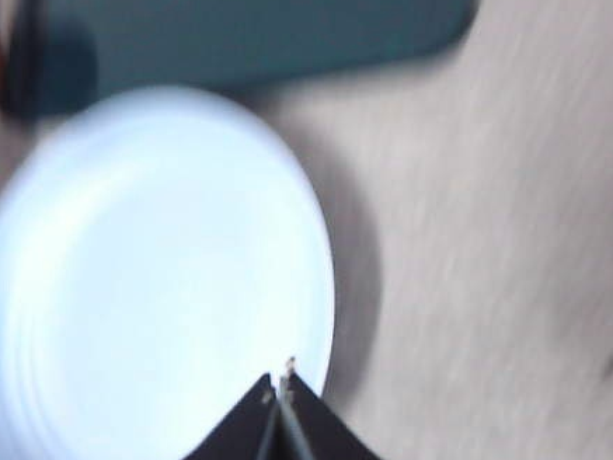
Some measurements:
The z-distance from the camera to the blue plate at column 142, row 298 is 293 mm.
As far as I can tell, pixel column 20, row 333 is 306 mm from the camera.
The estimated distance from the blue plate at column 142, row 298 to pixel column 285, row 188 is 90 mm.
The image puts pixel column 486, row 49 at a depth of 254 mm.
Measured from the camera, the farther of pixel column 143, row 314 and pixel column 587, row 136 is pixel column 143, row 314.
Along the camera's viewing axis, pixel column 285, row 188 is 263 mm out.
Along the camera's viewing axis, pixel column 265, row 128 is 291 mm out.
